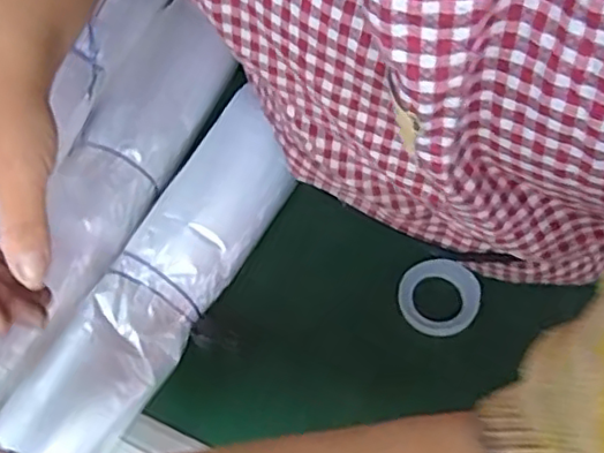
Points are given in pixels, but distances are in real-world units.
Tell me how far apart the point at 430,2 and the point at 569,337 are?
4.62 inches

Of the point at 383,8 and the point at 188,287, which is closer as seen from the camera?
the point at 383,8

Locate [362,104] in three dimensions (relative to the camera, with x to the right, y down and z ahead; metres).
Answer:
(0.028, -0.057, 0.332)

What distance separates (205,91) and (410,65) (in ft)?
1.185

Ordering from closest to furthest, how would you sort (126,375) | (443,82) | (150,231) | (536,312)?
(443,82) → (126,375) → (150,231) → (536,312)

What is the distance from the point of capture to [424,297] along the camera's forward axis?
529 millimetres

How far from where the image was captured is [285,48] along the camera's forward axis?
12.83 inches

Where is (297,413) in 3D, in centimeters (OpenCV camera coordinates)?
(-0.3, 12.4, 46.7)

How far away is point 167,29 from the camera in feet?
1.967

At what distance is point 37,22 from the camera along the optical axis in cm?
35.0

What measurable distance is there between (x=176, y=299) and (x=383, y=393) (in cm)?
15.4

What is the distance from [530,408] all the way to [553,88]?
0.362ft

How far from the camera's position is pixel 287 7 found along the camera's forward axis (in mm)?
305

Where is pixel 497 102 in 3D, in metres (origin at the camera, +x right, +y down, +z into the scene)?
(0.076, -0.049, 0.278)

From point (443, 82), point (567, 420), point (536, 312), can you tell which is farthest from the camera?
point (536, 312)

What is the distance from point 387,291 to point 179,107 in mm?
220

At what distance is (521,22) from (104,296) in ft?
1.069

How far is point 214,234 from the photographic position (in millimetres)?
499

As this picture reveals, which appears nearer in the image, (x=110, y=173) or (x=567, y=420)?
(x=567, y=420)

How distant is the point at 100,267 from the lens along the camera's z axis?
19.17 inches

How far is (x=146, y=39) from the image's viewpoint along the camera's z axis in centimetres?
59.8

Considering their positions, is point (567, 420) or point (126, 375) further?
point (126, 375)

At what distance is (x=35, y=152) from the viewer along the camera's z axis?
322 millimetres
